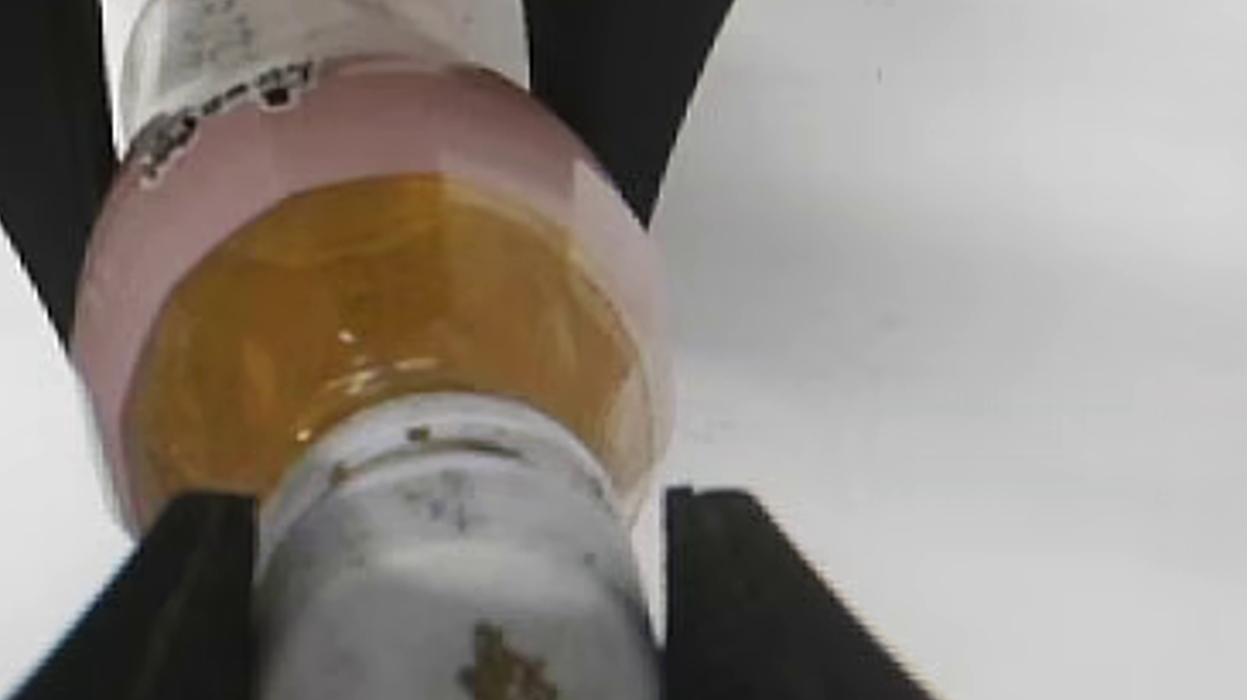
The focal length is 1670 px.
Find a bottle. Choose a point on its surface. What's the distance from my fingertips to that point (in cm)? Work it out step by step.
Where the fingertips would meet: at (467, 621), depth ≈ 12.1 cm
Bottle: at (374, 285), depth ≈ 14.8 cm
Forward = object depth - fingertip depth = 14.8 - 12.1 = 2.7 cm
Right of the fingertips ≈ -0.9 cm
Down from the fingertips ≈ -2.4 cm
Distance = √(forward² + right² + down²) = √(2.7² + (-0.9)² + (-2.4)²) = 3.7 cm
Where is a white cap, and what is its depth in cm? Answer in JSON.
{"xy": [449, 599], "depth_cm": 11.4}
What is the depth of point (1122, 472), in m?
0.373
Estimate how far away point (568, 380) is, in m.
0.151
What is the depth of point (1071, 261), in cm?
35.9
